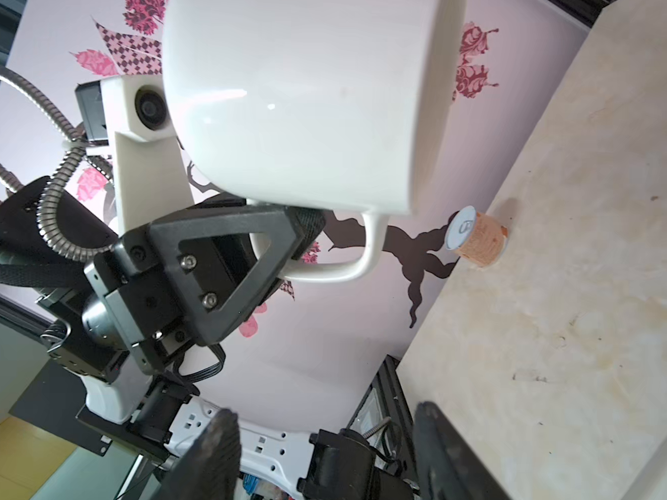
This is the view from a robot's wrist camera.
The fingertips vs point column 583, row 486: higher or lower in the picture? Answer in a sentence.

The fingertips are higher in the picture.

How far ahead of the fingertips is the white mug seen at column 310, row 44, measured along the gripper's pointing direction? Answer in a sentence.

For the fingertips to be even with the white mug seen at column 310, row 44, the arm must advance 0.042m.

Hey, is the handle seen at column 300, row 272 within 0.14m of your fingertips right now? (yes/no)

yes

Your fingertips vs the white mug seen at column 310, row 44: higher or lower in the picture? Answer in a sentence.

The fingertips are lower in the picture.

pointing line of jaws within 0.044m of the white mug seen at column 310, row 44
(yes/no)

no

